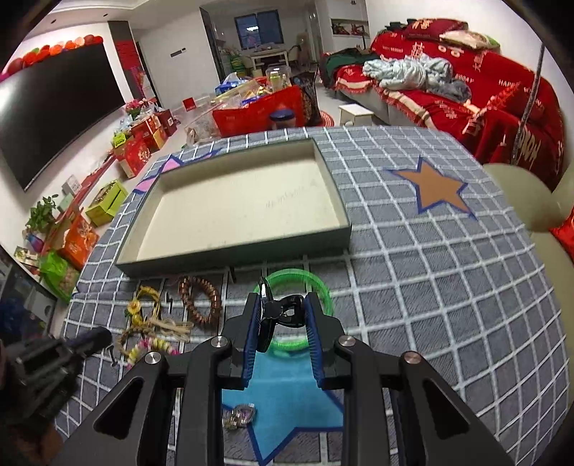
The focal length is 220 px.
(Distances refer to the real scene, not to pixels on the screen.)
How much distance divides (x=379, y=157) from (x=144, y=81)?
3.974 metres

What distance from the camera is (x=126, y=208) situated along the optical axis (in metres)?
0.370

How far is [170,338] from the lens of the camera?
19.3 cm

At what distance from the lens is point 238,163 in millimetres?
354

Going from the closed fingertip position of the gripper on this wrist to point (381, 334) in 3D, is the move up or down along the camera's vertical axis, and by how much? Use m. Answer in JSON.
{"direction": "down", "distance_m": 0.041}

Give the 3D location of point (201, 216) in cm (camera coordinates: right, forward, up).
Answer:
(-11.2, 29.7, 4.0)

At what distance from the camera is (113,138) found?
1821 mm

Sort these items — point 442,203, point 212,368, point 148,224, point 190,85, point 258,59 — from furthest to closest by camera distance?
point 258,59, point 190,85, point 148,224, point 442,203, point 212,368

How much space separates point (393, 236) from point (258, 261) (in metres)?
0.155

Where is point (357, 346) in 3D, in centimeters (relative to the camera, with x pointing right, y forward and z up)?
(2.7, 7.0, -3.7)

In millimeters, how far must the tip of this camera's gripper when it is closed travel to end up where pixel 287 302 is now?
22

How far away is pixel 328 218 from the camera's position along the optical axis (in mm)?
260

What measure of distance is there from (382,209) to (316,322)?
220 mm

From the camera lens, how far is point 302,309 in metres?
0.108

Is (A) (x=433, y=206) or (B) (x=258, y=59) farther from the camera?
(B) (x=258, y=59)

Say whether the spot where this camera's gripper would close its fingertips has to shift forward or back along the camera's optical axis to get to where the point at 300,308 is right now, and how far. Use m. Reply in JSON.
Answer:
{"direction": "back", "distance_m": 0.021}

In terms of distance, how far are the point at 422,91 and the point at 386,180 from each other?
1.287m

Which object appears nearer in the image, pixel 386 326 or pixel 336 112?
pixel 386 326

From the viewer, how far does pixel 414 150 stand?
0.339 m

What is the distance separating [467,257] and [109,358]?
442 mm

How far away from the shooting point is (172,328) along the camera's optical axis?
0.649 ft

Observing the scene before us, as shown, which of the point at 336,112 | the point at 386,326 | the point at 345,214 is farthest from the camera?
the point at 336,112

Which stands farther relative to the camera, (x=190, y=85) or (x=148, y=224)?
(x=190, y=85)

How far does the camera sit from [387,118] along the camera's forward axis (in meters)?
1.279

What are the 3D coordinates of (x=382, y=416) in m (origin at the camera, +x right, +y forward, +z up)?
(0.026, 0.039, -0.044)

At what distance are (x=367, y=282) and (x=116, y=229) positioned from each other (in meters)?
0.426

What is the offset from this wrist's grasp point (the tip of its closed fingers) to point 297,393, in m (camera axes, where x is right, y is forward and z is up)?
(0.012, 0.020, -0.084)
